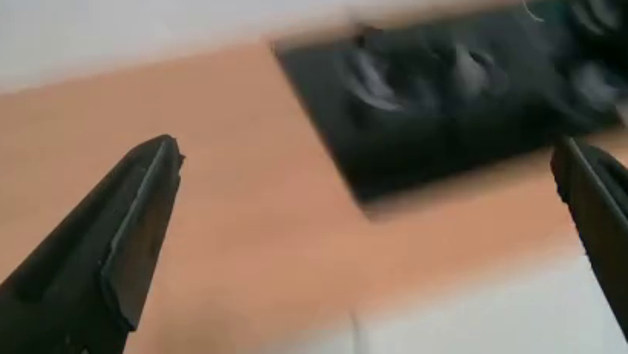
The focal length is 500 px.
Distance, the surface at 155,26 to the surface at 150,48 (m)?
around 0.035m

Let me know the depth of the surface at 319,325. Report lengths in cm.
around 39.6cm

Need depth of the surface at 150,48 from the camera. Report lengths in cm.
around 80.3cm

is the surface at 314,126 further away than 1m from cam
nope

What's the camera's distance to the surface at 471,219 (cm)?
around 45.9cm

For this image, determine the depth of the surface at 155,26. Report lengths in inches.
around 31.6in

